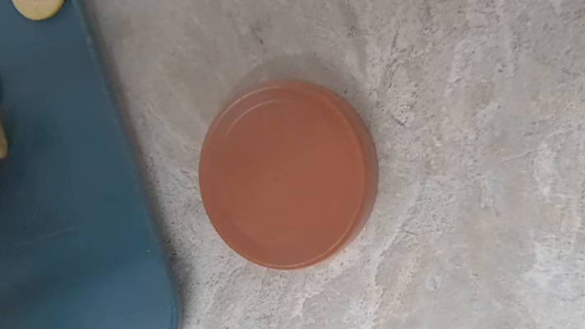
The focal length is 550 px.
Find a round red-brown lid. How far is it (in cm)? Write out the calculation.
Pixel: (288, 166)
Edges: (199, 174), (376, 174)
Span in pixels = 376 - 199 = 177 px
Actual span ≈ 8.5 cm
Depth = focal length · actual span / span in pixels = 550 · 8.5 / 177 = 26.4 cm
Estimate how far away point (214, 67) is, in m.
0.278
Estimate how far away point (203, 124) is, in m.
0.280
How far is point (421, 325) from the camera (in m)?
0.263
